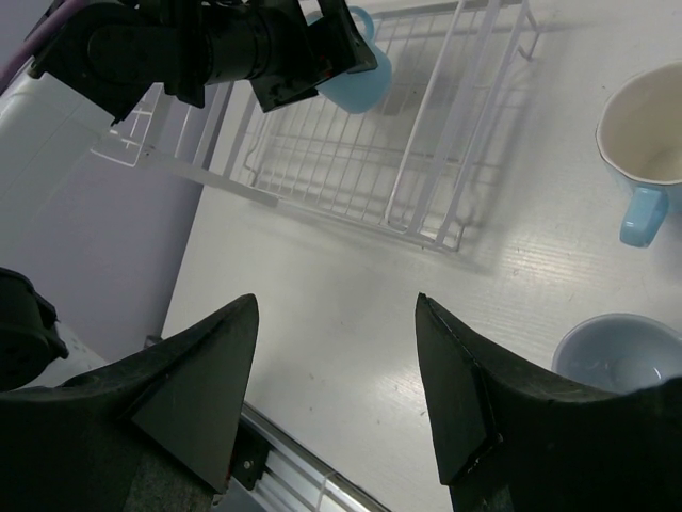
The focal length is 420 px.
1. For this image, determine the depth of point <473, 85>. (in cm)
47.2 centimetres
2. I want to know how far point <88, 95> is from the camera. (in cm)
27.6 centimetres
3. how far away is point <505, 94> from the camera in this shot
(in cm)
45.3 centimetres
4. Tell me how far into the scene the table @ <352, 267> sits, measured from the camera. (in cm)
54.0 centimetres
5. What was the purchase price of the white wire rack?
The photo cannot tell this.
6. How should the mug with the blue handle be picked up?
Gently, by its handle or rim.
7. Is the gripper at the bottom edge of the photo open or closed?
The gripper is open.
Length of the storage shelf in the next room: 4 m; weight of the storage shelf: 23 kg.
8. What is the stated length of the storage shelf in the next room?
The stated length of the storage shelf is 4 m.
